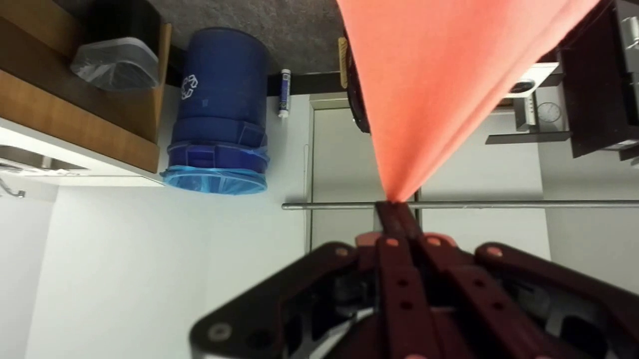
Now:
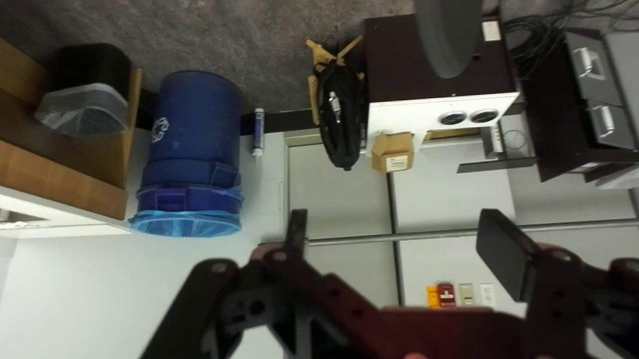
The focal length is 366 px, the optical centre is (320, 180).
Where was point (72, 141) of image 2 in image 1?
[106, 95]
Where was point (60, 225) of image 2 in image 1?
[98, 174]
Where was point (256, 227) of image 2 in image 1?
[281, 187]
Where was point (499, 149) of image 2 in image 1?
[531, 122]
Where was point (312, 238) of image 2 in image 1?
[336, 201]
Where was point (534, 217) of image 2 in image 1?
[563, 193]
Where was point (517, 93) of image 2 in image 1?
[556, 64]
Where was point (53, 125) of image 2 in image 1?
[88, 78]
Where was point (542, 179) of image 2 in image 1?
[574, 155]
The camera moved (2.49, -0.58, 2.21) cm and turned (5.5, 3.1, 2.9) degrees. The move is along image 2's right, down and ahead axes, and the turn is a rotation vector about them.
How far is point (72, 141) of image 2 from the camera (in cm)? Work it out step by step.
In image 1: (106, 95)
Lens distortion: small
With the camera's turn undone = (106, 95) rotated by (-5.5, -3.1, -2.9) degrees = (79, 141)
Disparity in x = 79 - 72 = 7 px, too small to triangulate
Depth by eye ≈ 190.5 cm
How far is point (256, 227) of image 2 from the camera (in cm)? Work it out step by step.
In image 1: (281, 187)
Lens distortion: small
With the camera's turn undone = (281, 187) rotated by (-5.5, -3.1, -2.9) degrees = (262, 225)
Disparity in x = 262 - 256 = 6 px, too small to triangulate
Depth by eye ≈ 254.7 cm
